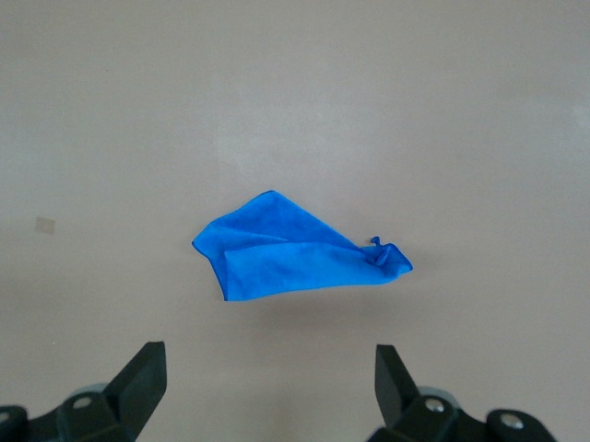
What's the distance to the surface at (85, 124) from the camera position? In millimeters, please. 547 millimeters
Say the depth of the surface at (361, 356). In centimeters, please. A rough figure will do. 58 centimeters
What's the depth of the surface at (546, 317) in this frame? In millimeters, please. 571 millimeters
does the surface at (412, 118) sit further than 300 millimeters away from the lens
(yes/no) yes
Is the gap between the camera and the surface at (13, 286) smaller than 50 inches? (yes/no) yes
